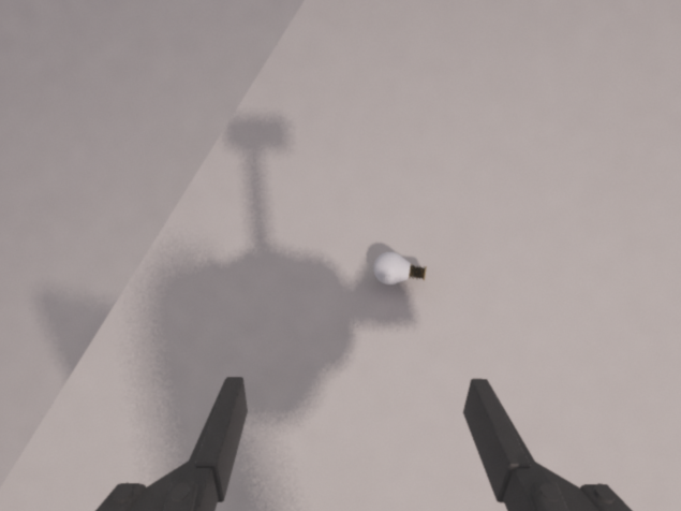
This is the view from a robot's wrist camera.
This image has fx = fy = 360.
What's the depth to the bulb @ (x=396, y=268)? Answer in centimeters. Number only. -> 26.2
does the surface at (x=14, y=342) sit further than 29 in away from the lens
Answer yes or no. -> Yes.
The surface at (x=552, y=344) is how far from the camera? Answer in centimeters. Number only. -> 24.2
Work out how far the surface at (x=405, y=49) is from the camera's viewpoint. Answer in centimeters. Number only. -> 44.2
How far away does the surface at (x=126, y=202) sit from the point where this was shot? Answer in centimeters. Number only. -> 125.8
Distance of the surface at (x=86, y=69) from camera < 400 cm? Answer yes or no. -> Yes.
